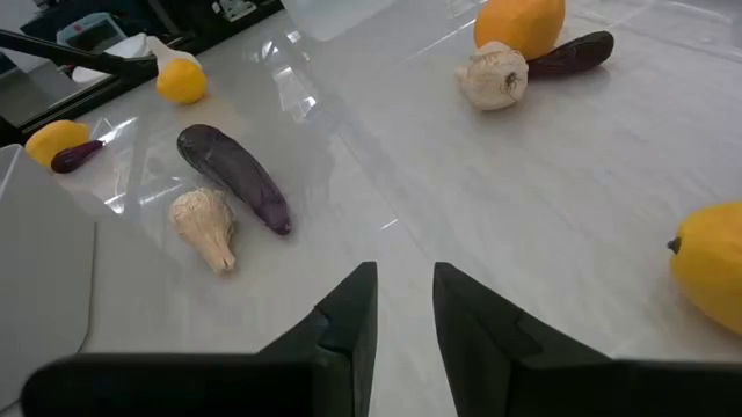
Query: Across, is the garlic bulb at (199,209) bigger than 2 centimetres? Answer yes or no.
Result: yes
Query: how far between the dark purple eggplant at (210,150) and the garlic bulb at (199,209)
A rough figure will do. Don't use digits.
Result: seven centimetres
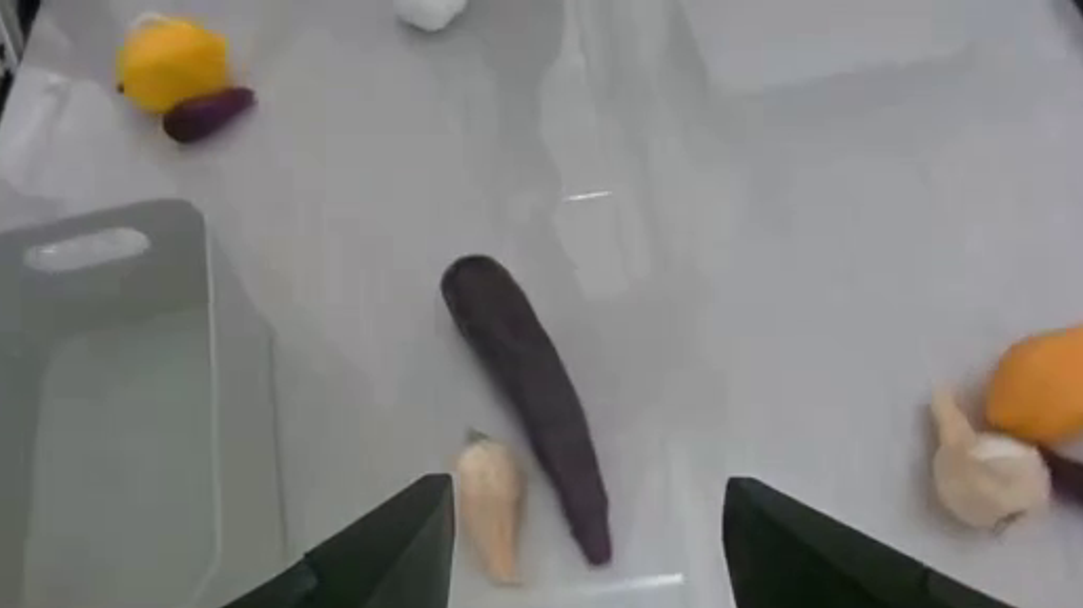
Query: Across, is the dark purple eggplant at (497,322) bigger than 1 centimetre? Answer yes or no.
Result: yes
Query: how far between the garlic bulb at (993,480) and the dark purple eggplant at (497,322)
A rough figure will do. Don't use digits.
Result: twenty-three centimetres
